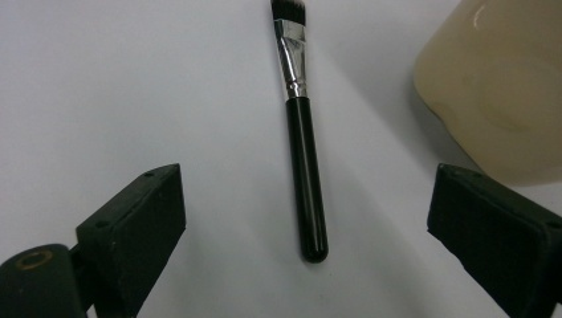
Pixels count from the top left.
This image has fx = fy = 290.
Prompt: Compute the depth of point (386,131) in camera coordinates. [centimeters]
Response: 14.4 cm

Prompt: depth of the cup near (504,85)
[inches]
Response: 4.0 in

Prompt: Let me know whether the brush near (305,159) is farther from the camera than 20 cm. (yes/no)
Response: No

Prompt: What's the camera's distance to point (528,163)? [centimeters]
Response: 11.0 cm

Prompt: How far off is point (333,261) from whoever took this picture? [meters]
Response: 0.127 m

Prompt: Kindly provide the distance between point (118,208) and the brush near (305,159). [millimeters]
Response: 80 mm

